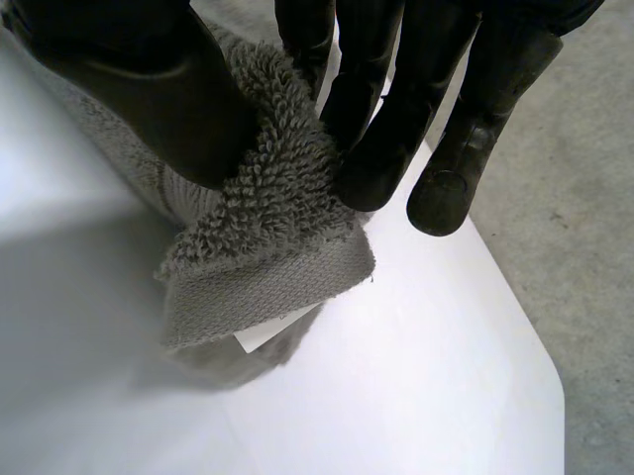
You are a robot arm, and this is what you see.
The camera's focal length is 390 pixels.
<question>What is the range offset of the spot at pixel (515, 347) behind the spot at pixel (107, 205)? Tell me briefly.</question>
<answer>32.0 centimetres, approximately.</answer>
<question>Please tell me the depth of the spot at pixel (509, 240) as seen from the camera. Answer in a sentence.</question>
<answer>The depth is 60.0 centimetres.</answer>
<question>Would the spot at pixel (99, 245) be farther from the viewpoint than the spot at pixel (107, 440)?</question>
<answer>Yes.</answer>
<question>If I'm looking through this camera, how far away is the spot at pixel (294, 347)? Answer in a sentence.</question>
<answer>The depth is 22.0 centimetres.</answer>
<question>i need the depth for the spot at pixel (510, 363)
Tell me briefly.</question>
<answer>About 45.7 centimetres from the camera.</answer>
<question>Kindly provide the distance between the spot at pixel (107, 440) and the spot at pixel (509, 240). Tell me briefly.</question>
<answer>60.0 centimetres</answer>
